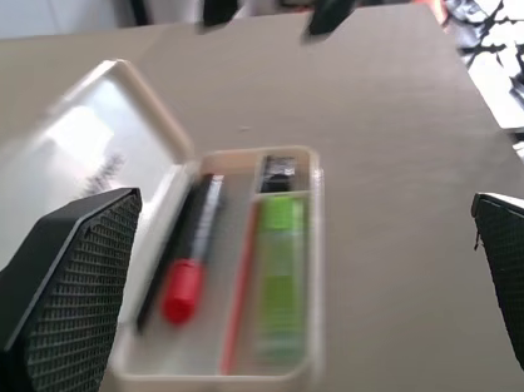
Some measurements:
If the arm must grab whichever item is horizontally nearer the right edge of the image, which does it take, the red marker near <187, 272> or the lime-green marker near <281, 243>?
the lime-green marker
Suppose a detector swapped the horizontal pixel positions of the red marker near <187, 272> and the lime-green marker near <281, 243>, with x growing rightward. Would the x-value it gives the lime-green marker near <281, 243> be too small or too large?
too small
